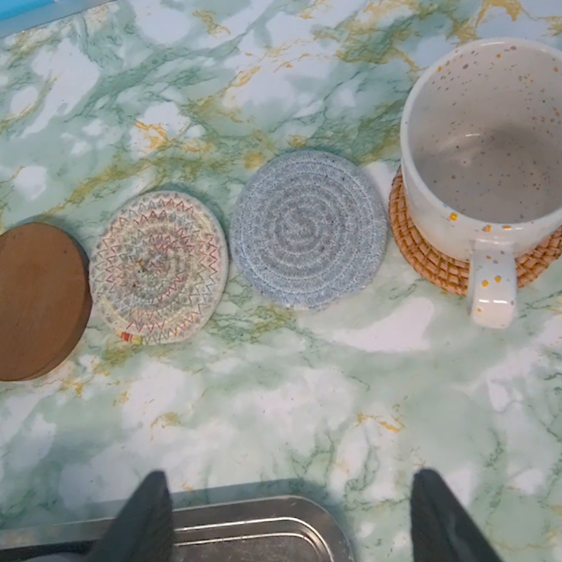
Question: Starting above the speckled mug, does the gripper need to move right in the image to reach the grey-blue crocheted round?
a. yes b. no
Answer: b

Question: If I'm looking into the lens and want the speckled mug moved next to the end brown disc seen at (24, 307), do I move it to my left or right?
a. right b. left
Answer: a

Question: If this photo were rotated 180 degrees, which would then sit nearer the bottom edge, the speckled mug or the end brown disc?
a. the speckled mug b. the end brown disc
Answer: a

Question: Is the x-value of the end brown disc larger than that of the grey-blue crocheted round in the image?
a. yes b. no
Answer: b

